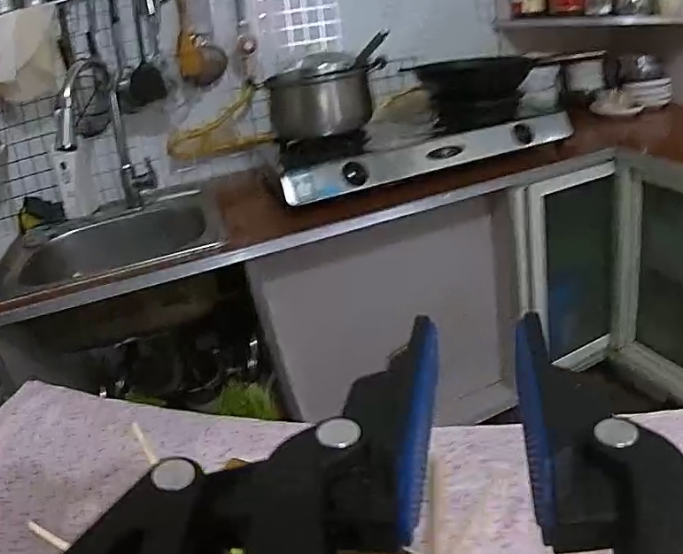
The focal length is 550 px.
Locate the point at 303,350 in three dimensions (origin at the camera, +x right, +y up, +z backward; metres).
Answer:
(-0.085, -0.160, -1.176)

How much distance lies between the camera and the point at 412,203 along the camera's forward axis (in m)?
1.08

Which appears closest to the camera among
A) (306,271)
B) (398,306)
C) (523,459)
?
(523,459)

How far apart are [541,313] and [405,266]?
406 mm

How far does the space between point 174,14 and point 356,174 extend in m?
0.70

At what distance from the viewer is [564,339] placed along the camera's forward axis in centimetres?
142.1

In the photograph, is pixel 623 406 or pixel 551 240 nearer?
pixel 551 240

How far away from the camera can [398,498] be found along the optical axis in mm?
75

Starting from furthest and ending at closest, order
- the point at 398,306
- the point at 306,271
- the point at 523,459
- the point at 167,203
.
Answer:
1. the point at 167,203
2. the point at 398,306
3. the point at 306,271
4. the point at 523,459

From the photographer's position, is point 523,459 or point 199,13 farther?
point 199,13

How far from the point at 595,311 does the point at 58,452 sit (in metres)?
1.36

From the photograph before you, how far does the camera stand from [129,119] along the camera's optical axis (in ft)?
4.37

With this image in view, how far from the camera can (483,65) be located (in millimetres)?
1214

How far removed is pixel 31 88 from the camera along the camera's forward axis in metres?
1.16

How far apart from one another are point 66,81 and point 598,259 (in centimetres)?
139.4

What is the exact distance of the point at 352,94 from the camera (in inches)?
45.17

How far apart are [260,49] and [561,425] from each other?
1.51 metres

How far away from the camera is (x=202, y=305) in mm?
1137

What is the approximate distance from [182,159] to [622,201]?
1.17 meters

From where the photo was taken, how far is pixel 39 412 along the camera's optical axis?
0.61m

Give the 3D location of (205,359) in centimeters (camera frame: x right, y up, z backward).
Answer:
(-40.8, -24.9, -157.0)

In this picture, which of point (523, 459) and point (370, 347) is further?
point (370, 347)

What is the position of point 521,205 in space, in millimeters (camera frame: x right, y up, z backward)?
(405, 159, -1178)
